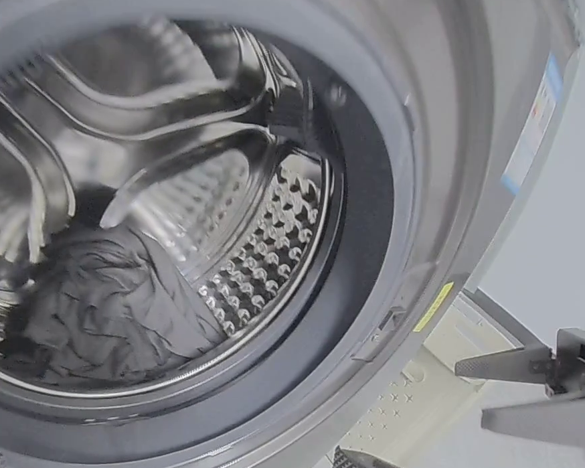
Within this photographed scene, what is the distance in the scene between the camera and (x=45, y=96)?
28.6cm

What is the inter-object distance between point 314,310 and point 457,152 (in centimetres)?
15.7

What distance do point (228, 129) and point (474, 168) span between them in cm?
30.2

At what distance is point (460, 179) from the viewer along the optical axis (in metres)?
0.247

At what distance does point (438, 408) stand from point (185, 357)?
0.458 meters

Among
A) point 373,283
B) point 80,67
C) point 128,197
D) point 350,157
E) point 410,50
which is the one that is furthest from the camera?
point 128,197

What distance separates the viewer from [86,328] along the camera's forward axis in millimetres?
281

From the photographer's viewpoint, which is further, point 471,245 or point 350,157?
point 471,245

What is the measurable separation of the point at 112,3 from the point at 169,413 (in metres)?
0.303

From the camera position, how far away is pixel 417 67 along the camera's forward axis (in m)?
0.175

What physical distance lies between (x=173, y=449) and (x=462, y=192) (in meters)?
0.297

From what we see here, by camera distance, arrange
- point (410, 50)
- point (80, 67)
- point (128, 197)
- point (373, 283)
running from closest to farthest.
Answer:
point (410, 50)
point (373, 283)
point (80, 67)
point (128, 197)

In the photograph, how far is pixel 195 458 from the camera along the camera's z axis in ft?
0.817

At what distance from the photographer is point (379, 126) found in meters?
0.174

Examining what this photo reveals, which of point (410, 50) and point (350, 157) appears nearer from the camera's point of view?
point (410, 50)

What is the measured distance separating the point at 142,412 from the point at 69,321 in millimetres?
113

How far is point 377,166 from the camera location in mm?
203

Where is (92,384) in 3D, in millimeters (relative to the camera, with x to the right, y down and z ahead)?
(-176, 139, 263)

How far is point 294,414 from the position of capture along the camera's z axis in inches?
12.05

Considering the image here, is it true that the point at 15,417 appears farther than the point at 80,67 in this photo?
No

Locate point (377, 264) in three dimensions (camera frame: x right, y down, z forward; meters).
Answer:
(0.058, 0.019, 0.244)

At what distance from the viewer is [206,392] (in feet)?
0.974

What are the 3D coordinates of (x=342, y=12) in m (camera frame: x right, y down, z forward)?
(0.024, -0.086, 0.132)
